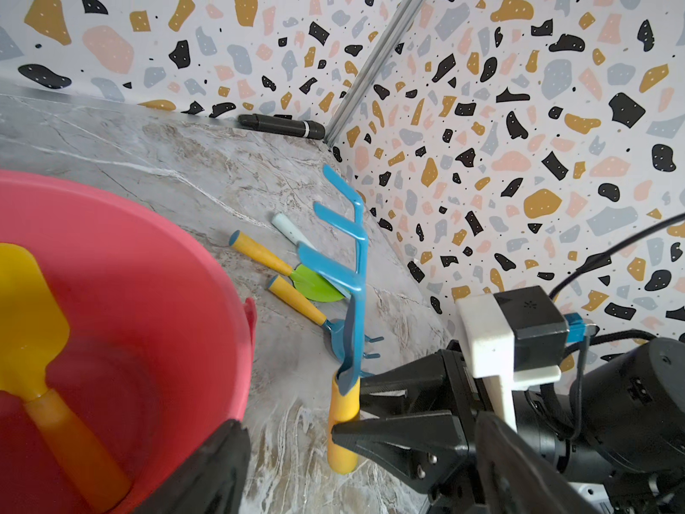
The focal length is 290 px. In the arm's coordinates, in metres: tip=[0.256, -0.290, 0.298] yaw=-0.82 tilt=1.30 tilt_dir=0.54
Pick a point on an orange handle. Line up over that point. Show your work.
Orange handle: pixel (95, 473)
Spot straight below the gripper: (173, 512)
Gap right in the image ≈ -0.069 m
Gap up in the image ≈ 0.015 m
Image right, in the arm's axes = (cos(yaw), sin(yaw)) = (cos(-0.82), sin(-0.82)) = (0.682, -0.731)
Image up, in the arm's axes = (-sin(yaw), cos(yaw)) = (0.731, 0.682)
Move = gap right * image right + gap up * image up = -0.069 * (0.682, -0.731) + 0.015 * (0.731, 0.682) = (-0.036, 0.061) m
New position = tip + move = (0.256, -0.290) + (-0.036, 0.061) = (0.220, -0.229) m
Distance to move = sqrt((-0.036)^2 + 0.061^2) = 0.071 m
Lined up to begin with (within 0.02 m)? 0.071 >= 0.02, so no
